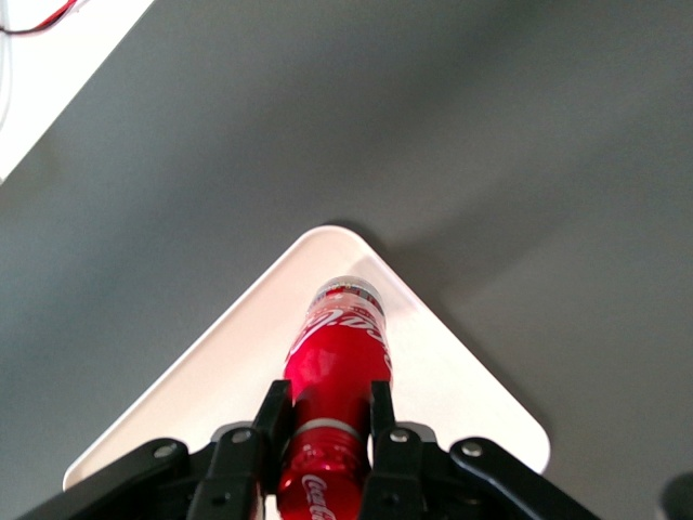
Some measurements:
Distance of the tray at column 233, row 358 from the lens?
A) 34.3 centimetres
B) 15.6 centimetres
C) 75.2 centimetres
A

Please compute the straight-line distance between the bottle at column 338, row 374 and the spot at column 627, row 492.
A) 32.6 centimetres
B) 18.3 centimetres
A

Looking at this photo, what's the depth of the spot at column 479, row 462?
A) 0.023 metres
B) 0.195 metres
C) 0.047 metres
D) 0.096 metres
D

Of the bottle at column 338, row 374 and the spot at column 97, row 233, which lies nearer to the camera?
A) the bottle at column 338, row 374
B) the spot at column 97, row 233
A

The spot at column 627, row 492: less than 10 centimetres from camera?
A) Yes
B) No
B

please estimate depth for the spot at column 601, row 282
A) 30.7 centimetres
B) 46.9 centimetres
A

